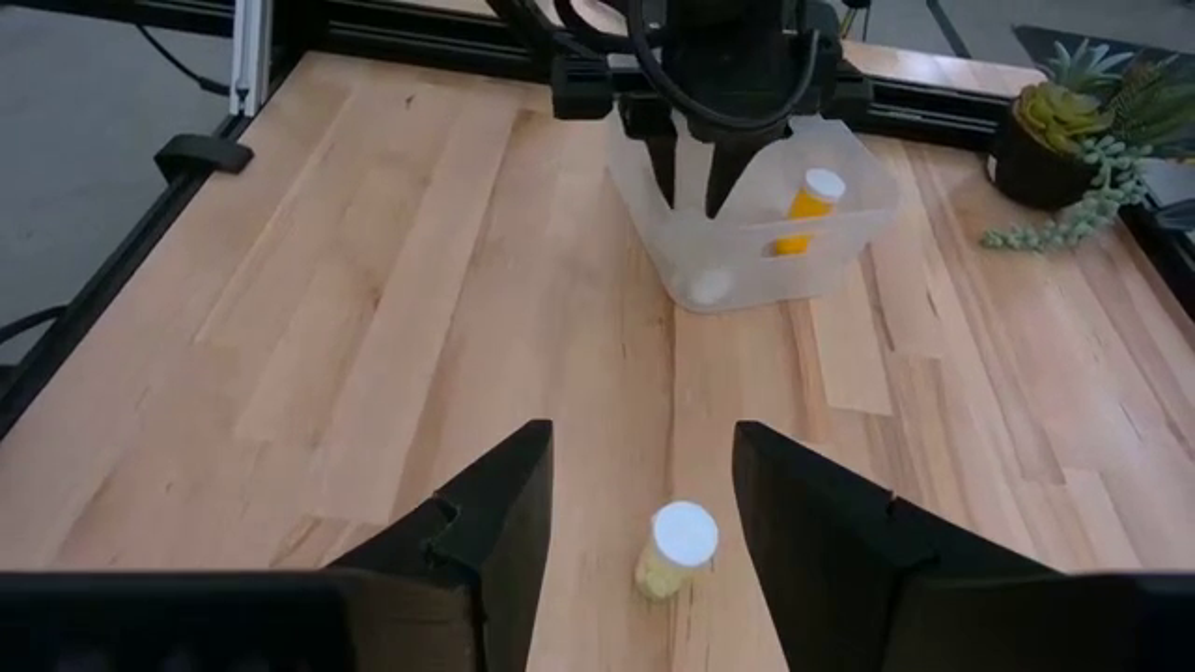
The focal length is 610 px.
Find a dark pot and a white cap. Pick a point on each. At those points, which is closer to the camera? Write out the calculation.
Dark pot: at (1042, 178), depth: about 47.7 cm
White cap: at (682, 521), depth: about 24.3 cm
Compare the depths: 24.3 < 47.7
Closer to the camera: white cap
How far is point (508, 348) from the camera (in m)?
0.362
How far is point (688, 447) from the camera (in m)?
0.334
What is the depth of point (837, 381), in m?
0.372
